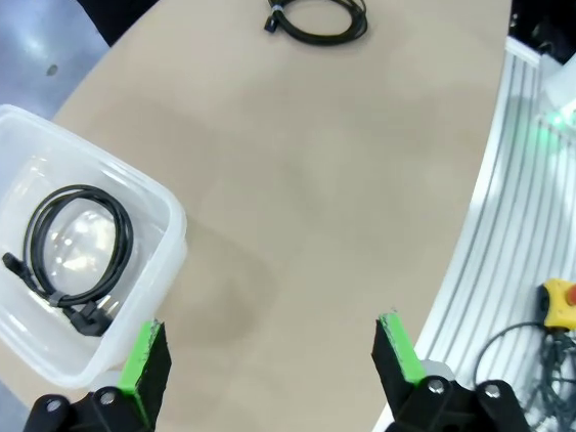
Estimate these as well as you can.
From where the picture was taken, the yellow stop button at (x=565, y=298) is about 49cm away.
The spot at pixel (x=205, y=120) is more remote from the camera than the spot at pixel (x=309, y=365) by 10cm.
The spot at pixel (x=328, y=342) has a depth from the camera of 39cm.
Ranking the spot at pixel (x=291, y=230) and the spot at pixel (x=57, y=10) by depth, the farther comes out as the spot at pixel (x=57, y=10).
